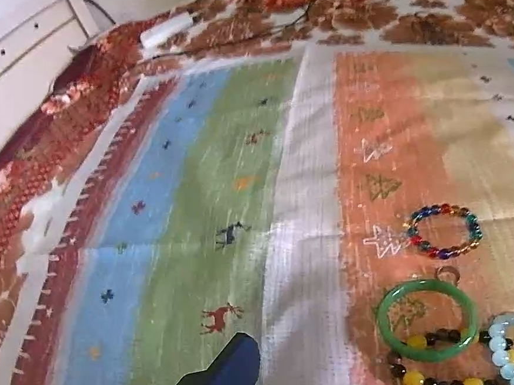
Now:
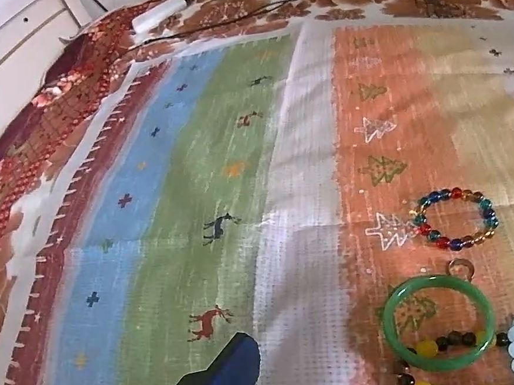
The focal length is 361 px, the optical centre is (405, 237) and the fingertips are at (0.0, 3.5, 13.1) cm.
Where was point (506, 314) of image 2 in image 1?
[488, 315]
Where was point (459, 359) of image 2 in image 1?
[446, 352]
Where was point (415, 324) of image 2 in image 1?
[406, 322]
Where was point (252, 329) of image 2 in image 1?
[260, 324]
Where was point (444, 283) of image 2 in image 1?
[433, 287]
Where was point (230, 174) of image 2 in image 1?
[240, 187]
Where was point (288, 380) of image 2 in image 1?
[293, 369]
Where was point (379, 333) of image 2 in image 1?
[374, 329]
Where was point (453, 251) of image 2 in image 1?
[441, 260]
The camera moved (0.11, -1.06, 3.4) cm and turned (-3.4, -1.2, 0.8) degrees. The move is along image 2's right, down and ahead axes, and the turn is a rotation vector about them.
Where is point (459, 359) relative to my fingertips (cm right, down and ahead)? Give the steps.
Match in image 1: (446, 352)
Lens distortion: small
With the camera's turn undone = (446, 352) rotated by (3.4, 1.2, -0.8) degrees = (454, 328)
Disparity in y = 328 - 359 = -31 px
Pixels from centre = 328 - 237 = 91 px
Depth = (focal length * move down - pixels from centre * move ahead) / disparity = (361 * (-1.06) - 91 * 3.4) / (-31) = (-382.66 - 309.4) / (-31) = -692.06 / (-31) = 22.3 cm
Right of the camera ~ 3.5 cm
Down from the camera ~ 7.9 cm
From the fingertips = (right, down, depth) - fingertips = (3.5, 7.9, 22.3) - (0.0, 3.5, 13.1) = (3.5, 4.4, 9.2) cm
Between the fingers? no
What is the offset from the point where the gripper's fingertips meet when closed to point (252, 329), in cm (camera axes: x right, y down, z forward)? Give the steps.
Match in image 1: (260, 324)
Lens distortion: large, but it mostly cancels out here
With the camera's turn undone = (260, 324) rotated by (3.4, 1.2, -0.8) degrees = (272, 303)
Disparity in y = 303 - 329 = -26 px
Pixels from centre = 303 - 237 = 66 px
Depth = (focal length * move down - pixels from centre * move ahead) / disparity = (361 * (-1.06) - 66 * 3.4) / (-26) = (-382.66 - 224.4) / (-26) = -607.06 / (-26) = 23.3 cm
Right of the camera ~ -10.8 cm
Down from the camera ~ 6.5 cm
From the fingertips = (right, down, depth) - fingertips = (-10.8, 6.5, 23.3) - (0.0, 3.5, 13.1) = (-10.8, 3.0, 10.2) cm
Between the fingers? no
